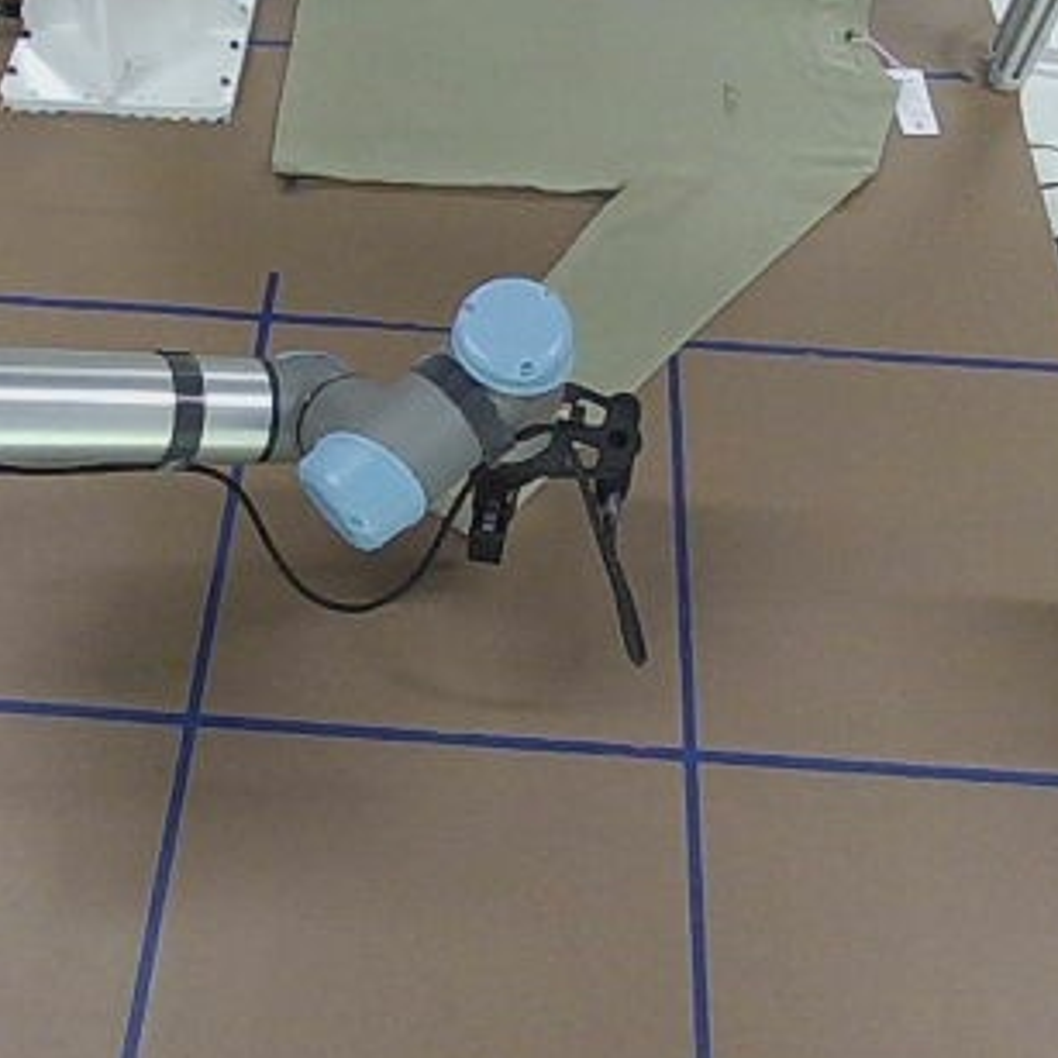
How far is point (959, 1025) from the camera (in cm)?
89.6
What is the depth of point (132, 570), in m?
1.096
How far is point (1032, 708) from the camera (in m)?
1.029
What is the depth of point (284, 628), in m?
1.066
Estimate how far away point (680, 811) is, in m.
0.981
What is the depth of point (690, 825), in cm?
97.6
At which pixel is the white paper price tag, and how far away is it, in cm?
(914, 108), 142.2 cm
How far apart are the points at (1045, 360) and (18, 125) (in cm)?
109.3
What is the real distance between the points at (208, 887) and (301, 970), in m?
0.092
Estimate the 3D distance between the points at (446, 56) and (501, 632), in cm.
70.6
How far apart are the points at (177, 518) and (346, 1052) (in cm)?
44.9
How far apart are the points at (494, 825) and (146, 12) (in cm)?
91.6
